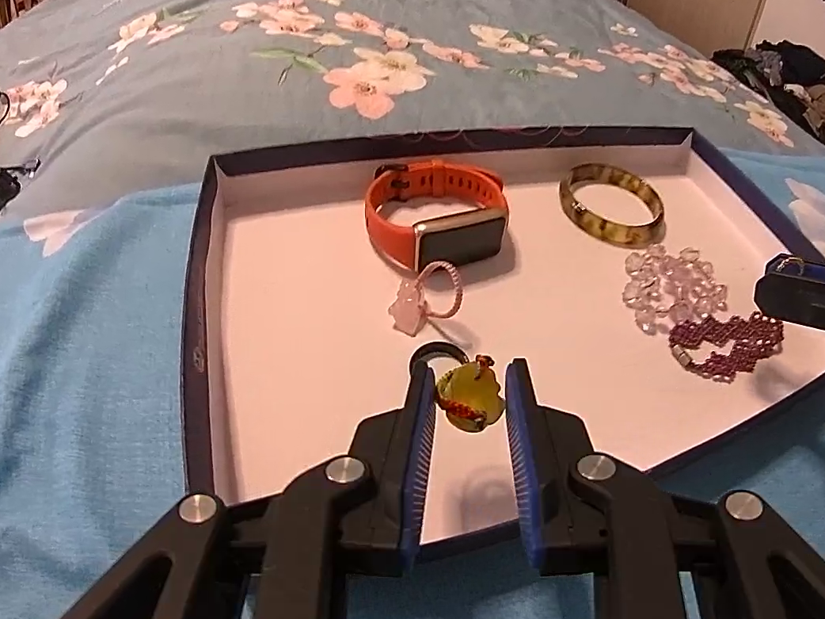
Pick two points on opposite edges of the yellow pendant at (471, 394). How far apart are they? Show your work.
Physical span: about 1.9 cm
Endpoints: (457, 366), (487, 427)
Span in pixels = sqrt((487 - 457)^2 + (427 - 366)^2) = 68 px
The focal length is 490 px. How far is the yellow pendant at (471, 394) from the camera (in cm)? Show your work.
Distance from the camera = focal length * physical span / span in pixels = 490 * 1.9 / 68 = 13.7 cm
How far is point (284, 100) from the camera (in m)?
0.41
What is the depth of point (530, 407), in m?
0.10
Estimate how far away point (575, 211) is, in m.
0.25
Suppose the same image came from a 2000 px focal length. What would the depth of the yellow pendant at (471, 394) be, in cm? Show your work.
Distance from the camera = focal length * physical span / span in pixels = 2000 * 1.9 / 68 = 55.9 cm
